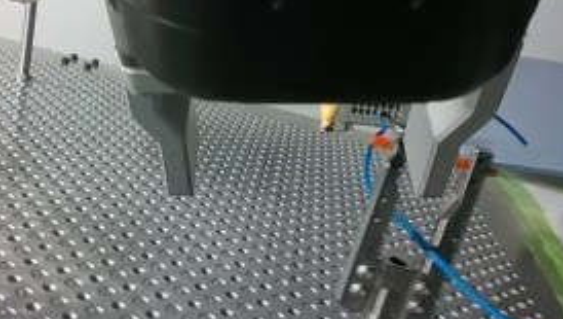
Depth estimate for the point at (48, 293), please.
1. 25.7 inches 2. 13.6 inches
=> 2
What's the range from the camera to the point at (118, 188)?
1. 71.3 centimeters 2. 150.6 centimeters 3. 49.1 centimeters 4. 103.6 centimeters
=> 3
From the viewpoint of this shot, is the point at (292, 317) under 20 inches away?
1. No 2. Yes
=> 2
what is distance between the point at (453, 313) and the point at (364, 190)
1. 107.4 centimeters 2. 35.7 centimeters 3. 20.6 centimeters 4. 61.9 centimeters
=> 3
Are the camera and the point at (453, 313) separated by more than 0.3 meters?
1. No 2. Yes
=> 2
